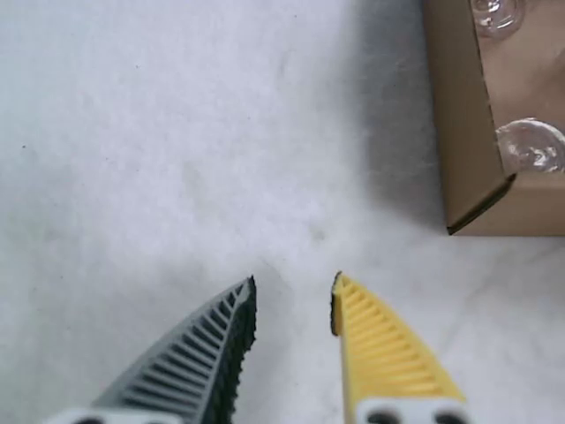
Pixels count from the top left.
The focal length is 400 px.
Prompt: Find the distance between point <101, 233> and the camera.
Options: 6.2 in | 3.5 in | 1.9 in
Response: 6.2 in

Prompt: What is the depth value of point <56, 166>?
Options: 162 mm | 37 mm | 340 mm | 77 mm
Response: 162 mm

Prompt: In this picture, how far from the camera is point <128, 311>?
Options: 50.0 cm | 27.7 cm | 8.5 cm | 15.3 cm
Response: 15.3 cm

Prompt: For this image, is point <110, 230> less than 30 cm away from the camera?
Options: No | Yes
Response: Yes

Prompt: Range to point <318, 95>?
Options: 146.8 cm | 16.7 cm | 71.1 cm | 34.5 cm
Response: 16.7 cm

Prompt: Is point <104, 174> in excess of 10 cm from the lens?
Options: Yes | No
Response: Yes

